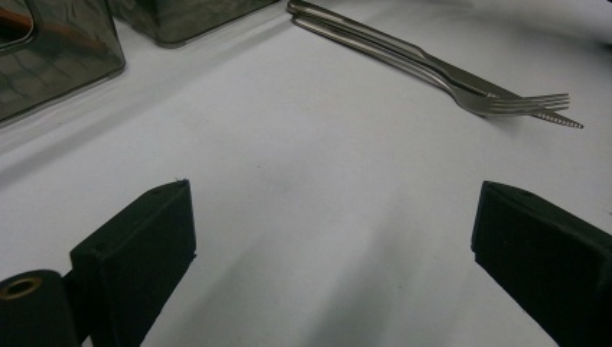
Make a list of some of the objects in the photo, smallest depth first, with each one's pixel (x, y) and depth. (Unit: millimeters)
transparent gray plastic bin: [71, 45], 146 mm
metal fork: [477, 104], 208 mm
metal table knife: [461, 78], 220 mm

